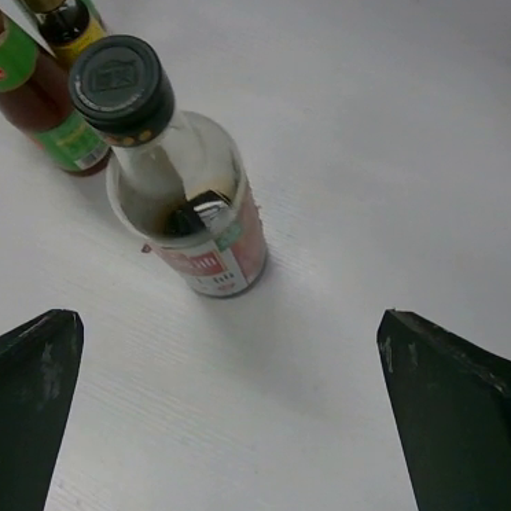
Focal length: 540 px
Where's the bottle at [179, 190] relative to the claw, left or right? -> Left, no doubt.
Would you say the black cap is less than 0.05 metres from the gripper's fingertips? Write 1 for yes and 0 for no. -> 0
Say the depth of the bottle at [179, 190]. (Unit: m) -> Depth: 0.230 metres.
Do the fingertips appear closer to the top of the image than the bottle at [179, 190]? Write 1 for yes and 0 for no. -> 0.
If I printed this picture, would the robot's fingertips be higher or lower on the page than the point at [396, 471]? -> The robot's fingertips are higher in the picture.
